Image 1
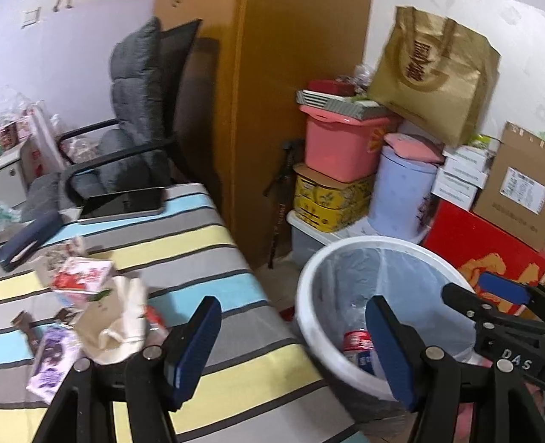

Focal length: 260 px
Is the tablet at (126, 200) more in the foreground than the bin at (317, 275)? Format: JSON {"value": false}
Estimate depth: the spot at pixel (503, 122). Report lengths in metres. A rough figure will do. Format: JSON {"value_m": 0.50}
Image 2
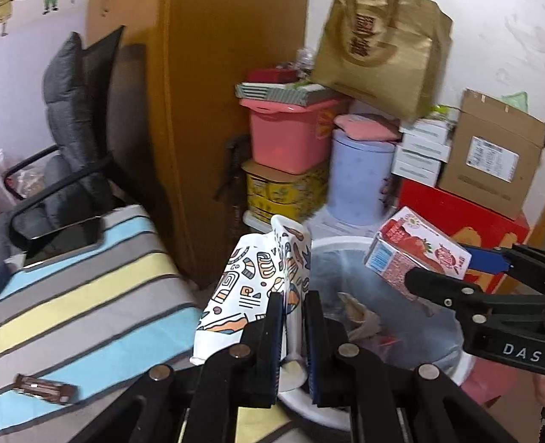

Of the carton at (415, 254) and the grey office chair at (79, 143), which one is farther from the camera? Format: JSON {"value": "grey office chair"}
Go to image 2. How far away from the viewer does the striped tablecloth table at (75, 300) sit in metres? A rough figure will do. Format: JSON {"value_m": 0.24}
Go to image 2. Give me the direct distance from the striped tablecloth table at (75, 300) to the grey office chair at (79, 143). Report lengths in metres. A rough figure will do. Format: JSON {"value_m": 0.34}
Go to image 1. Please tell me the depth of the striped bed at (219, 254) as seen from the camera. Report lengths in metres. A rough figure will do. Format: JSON {"value_m": 0.32}
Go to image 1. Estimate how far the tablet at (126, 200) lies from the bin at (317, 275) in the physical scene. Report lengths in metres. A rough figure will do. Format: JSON {"value_m": 0.33}
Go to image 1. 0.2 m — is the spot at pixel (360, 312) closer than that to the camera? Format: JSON {"value": false}
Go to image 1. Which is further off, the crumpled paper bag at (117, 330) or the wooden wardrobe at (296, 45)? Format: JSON {"value": "wooden wardrobe"}
